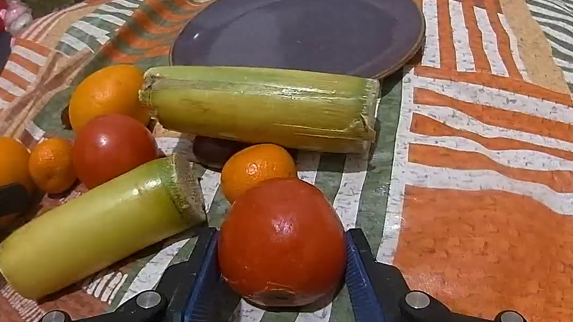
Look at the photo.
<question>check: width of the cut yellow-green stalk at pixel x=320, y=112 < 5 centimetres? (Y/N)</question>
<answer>Y.</answer>
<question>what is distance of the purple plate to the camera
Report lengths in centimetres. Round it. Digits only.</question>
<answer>25</answer>
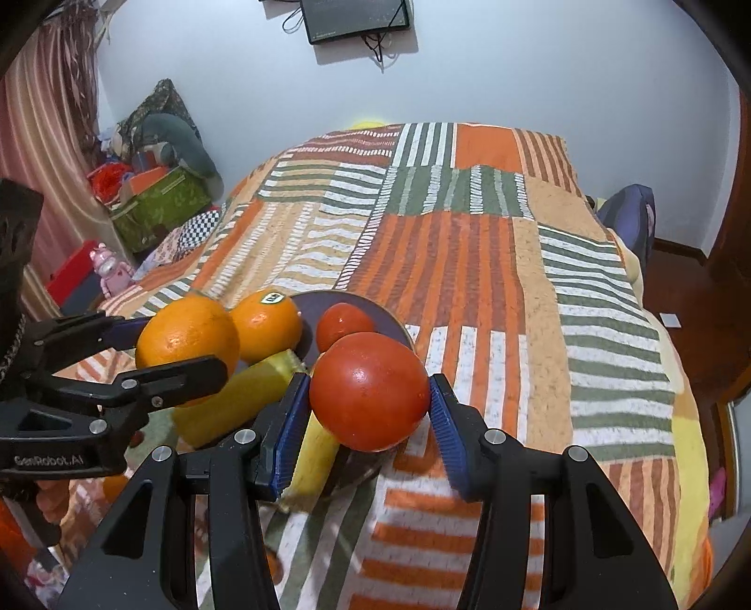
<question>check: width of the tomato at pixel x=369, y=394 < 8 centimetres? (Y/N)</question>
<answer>Y.</answer>
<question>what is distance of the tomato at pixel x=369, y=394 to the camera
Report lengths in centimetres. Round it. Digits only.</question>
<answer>10</answer>
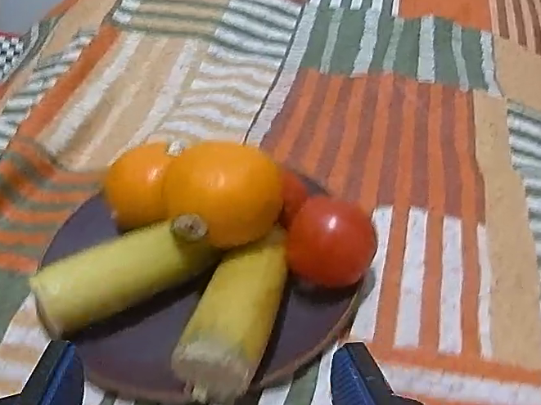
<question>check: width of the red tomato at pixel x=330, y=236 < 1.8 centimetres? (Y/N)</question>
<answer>N.</answer>
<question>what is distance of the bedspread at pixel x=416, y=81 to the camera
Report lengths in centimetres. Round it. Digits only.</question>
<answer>42</answer>
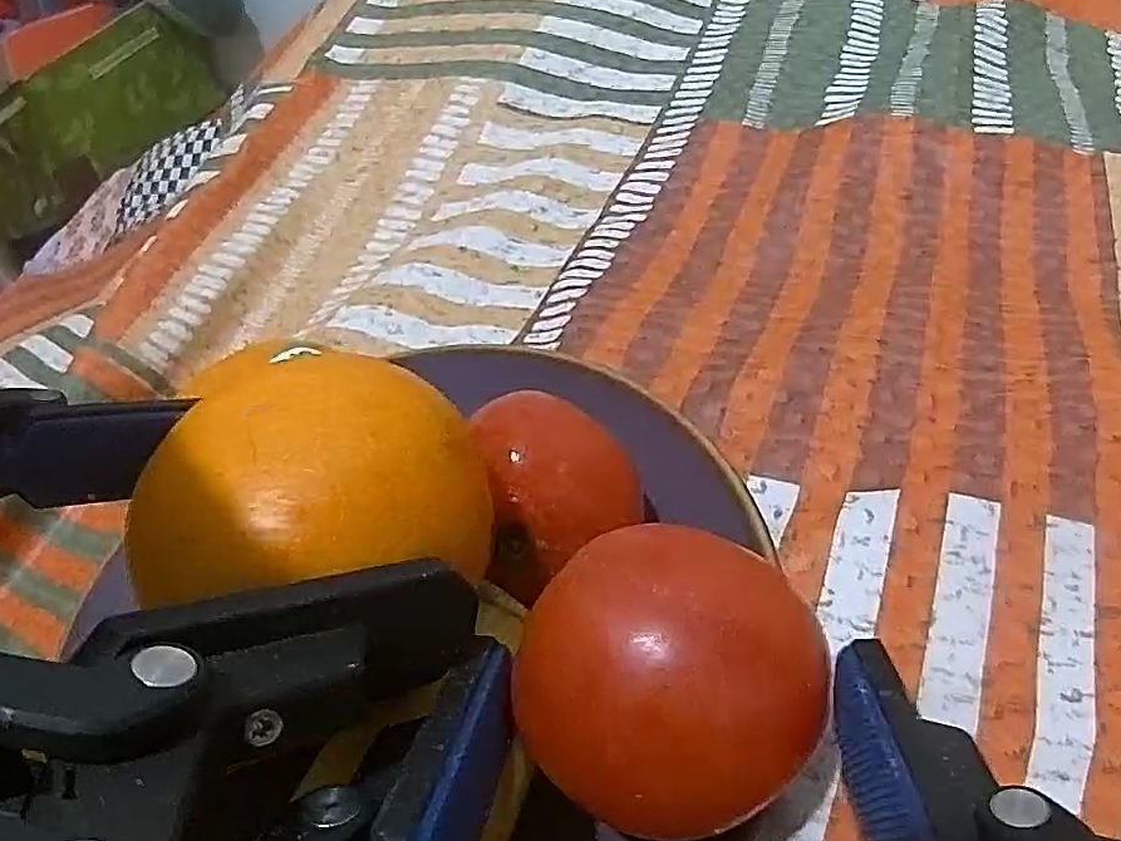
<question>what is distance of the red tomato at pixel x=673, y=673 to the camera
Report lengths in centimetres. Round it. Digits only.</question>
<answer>10</answer>
